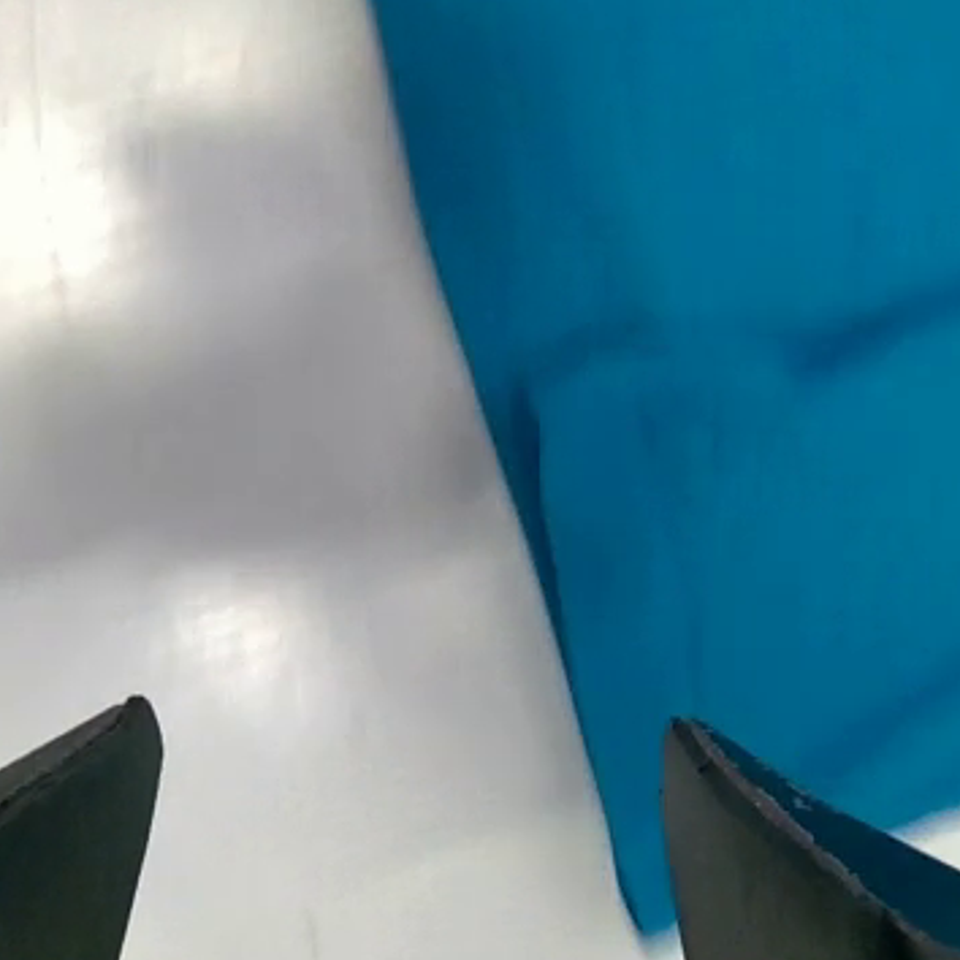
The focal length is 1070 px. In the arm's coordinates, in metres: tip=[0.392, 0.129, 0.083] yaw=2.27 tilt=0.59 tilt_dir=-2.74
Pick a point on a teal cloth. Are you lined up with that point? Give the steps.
Teal cloth: pixel (882, 286)
Spot straight below the gripper: (356, 589)
Error right in the picture ≈ 0.108 m
Error up in the picture ≈ 0.059 m
Picture right, in the arm's axes = (cos(yaw), sin(yaw)) = (cos(2.27), sin(2.27)) = (-0.644, 0.765)
Picture up, in the arm's axes = (-sin(yaw), cos(yaw)) = (-0.765, -0.644)
Move = error right · picture right + error up · picture up = 0.108 · (-0.644, 0.765) + 0.059 · (-0.765, -0.644) = (-0.115, 0.045) m
Goal = tip + move = (0.392, 0.129) + (-0.115, 0.045) = (0.277, 0.174) m
Length of the move = √((-0.115)² + 0.045²) = 0.123 m
Lined up (within 0.02 m)? 0.123 ≥ 0.02, so no
